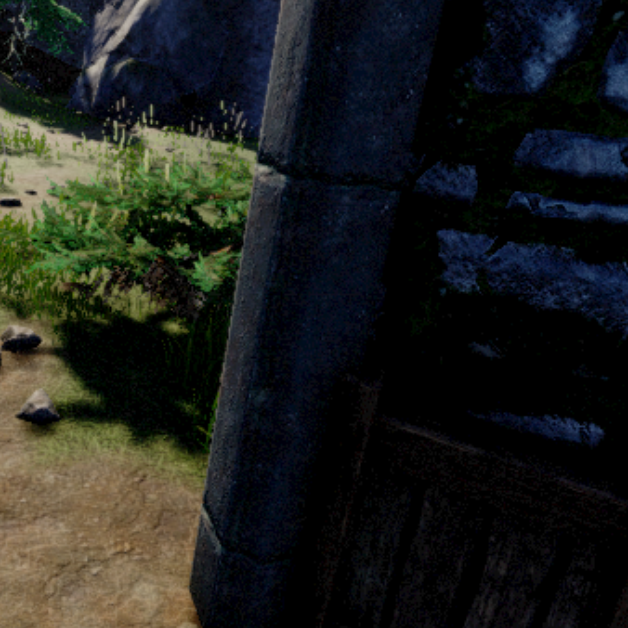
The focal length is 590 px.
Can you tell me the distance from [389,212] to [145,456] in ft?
6.93

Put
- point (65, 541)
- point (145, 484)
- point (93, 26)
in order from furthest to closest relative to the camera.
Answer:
1. point (93, 26)
2. point (145, 484)
3. point (65, 541)

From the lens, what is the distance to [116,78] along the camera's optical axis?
19.8m

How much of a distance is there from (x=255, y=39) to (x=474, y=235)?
2124 centimetres

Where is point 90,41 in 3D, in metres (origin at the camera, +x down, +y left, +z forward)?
(-11.30, 9.25, 22.39)

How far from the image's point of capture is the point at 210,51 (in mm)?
20104

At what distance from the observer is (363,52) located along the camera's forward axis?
62.6 inches

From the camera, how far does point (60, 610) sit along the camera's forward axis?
2.28 metres

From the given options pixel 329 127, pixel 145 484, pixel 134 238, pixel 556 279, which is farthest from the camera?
pixel 134 238

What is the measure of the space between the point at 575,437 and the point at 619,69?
106cm

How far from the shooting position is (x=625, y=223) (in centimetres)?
178

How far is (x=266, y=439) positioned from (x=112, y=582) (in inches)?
41.0

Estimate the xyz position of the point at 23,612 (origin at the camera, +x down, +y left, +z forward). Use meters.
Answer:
(1.12, 1.11, 2.23)

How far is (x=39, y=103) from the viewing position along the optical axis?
738 inches

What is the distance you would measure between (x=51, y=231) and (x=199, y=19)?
18769 millimetres

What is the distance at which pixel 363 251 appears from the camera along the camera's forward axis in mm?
1857

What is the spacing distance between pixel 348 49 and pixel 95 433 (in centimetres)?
259

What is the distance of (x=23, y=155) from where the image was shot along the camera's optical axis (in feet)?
36.1

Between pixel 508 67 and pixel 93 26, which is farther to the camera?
pixel 93 26

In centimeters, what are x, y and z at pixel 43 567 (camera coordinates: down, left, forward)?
(104, 112, 243)

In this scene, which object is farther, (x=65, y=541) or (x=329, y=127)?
(x=65, y=541)

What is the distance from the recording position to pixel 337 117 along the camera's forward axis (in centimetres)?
166
